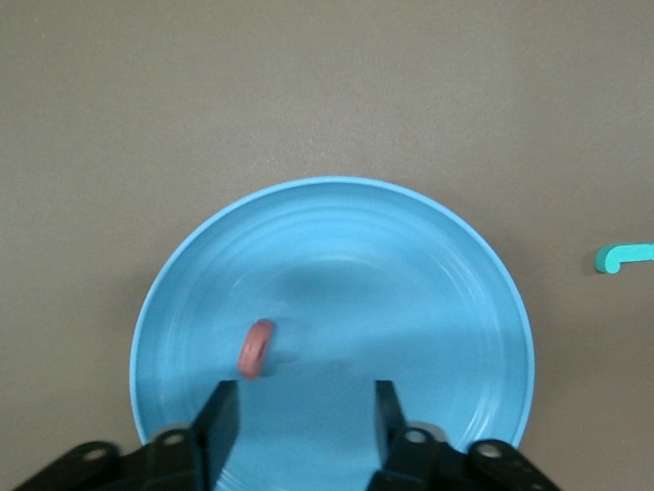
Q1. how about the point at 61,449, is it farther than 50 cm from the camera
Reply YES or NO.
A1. NO

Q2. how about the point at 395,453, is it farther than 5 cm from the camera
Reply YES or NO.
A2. YES

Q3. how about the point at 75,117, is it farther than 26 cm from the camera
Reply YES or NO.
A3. NO

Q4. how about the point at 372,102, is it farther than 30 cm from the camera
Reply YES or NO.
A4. NO

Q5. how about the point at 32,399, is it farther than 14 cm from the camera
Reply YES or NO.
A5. YES

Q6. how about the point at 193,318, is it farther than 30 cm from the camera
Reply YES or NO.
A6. NO

